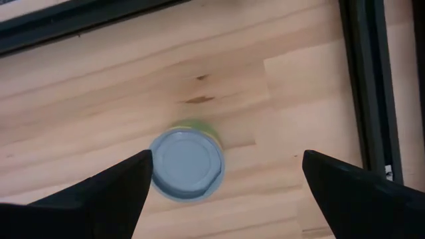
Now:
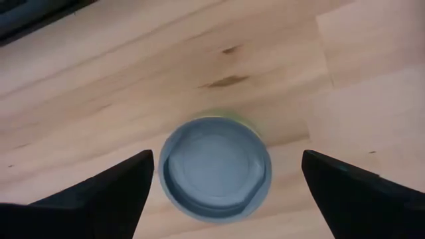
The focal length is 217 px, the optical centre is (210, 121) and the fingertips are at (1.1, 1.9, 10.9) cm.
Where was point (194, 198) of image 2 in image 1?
[169, 185]
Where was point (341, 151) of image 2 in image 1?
[276, 154]
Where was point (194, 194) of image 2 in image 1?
[169, 182]
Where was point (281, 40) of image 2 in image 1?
[238, 74]
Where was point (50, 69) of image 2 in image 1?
[52, 79]
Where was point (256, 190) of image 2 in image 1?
[213, 179]
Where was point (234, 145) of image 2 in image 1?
[200, 148]
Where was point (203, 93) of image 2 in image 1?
[180, 107]
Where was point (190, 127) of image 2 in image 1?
[168, 135]
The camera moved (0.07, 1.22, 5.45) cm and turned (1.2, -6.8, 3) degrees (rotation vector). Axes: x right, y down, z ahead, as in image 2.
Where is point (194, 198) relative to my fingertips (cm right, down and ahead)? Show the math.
Match in image 1: (169, 185)
Lens distortion: small
Without the rotation = (169, 185) rotated by (-1.2, 6.8, -3) degrees = (198, 190)
Shift in y = 190 - 198 = -8 px, too small to triangulate
Estimated depth ≈ 13.6 cm
Right of the camera = (x - centre x) · depth / focal length = (194 - 210) · 13.6 / 217 = -1.0 cm
Down from the camera = (y - centre y) · depth / focal length = (198 - 121) · 13.6 / 217 = 4.8 cm
From the fingertips = (right, down, depth) - fingertips = (-1.0, 4.8, 13.6) - (1.1, 1.9, 10.9) = (-2.1, 2.9, 2.7) cm
If I closed now, would that point be between the fingertips? no
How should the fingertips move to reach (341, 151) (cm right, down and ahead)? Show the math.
Match in image 1: (276, 154)
Lens distortion: small
Without the rotation = (276, 154) rotated by (-1.2, 6.8, -3) degrees = (307, 156)
Shift in x = 307 - 341 = -34 px
Pixels from centre = 307 - 210 = 97 px
Depth = (focal length · move right - pixels from centre · move ahead) / shift = (217 · 0.07 - 97 · 5.45) / (-34) = (15.19 - 528.65) / (-34) = -513.46 / (-34) = 15.1 cm
Right of the camera ≈ 9.3 cm
Down from the camera ≈ 2.1 cm
From the fingertips = (right, down, depth) - fingertips = (9.3, 2.1, 15.1) - (1.1, 1.9, 10.9) = (8.2, 0.2, 4.2) cm
If I closed now, would that point be between the fingertips? no
